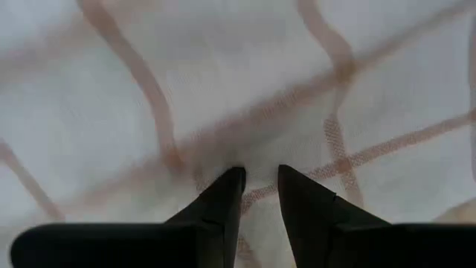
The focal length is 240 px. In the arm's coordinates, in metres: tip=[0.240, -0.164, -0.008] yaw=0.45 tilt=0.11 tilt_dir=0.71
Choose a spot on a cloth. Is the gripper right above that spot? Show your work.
Cloth: pixel (162, 90)
Spot straight below the gripper: (261, 175)
Error right in the image ≈ -0.041 m
Error up in the image ≈ 0.040 m
Image right, in the arm's axes = (cos(yaw), sin(yaw)) = (cos(0.45), sin(0.45)) = (0.900, 0.435)
Image up, in the arm's axes = (-sin(yaw), cos(yaw)) = (-0.435, 0.900)
Move = error right × image right + error up × image up = -0.041 × (0.900, 0.435) + 0.040 × (-0.435, 0.900) = (-0.054, 0.018) m
Goal = tip + move = (0.240, -0.164) + (-0.054, 0.018) = (0.186, -0.146) m
Distance to move = √((-0.054)² + 0.018²) = 0.057 m
Lined up (within 0.02 m)? 0.057 ≥ 0.02, so no
